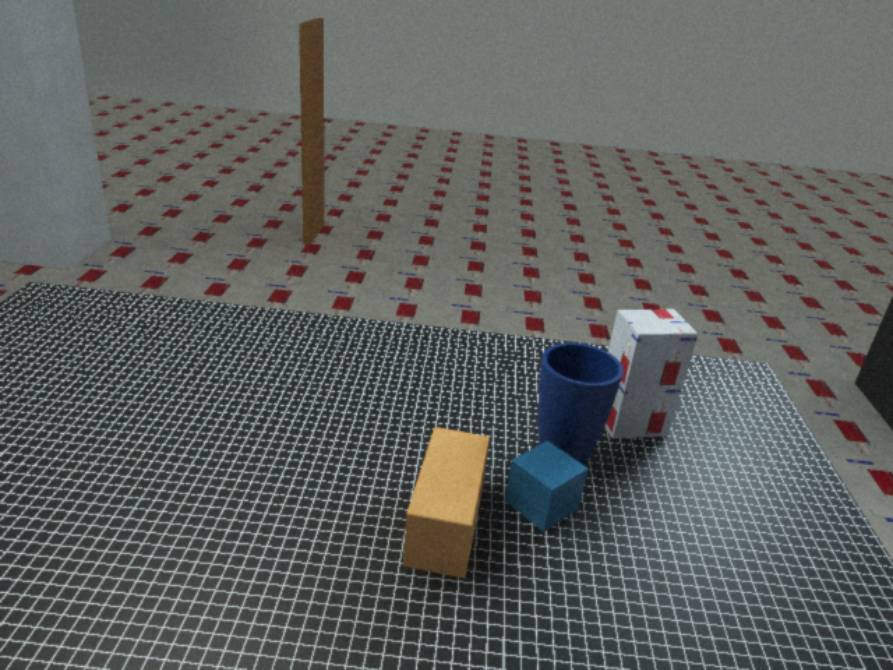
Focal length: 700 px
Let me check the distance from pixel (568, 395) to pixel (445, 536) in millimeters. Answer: 155
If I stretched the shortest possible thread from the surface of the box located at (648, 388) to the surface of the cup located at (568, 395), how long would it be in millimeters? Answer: 29
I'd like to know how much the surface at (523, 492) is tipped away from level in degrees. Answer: 90
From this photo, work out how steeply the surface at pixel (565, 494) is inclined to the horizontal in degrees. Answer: 90
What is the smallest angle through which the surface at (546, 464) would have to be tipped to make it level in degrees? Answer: 0
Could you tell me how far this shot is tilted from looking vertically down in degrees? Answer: 61
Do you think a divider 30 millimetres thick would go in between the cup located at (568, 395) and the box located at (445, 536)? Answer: yes
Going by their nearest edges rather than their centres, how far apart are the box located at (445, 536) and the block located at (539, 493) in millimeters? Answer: 20
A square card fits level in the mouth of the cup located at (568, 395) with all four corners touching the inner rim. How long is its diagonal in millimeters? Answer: 60
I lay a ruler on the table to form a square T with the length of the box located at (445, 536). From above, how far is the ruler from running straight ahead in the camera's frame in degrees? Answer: 80
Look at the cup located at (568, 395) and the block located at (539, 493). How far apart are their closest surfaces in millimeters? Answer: 11
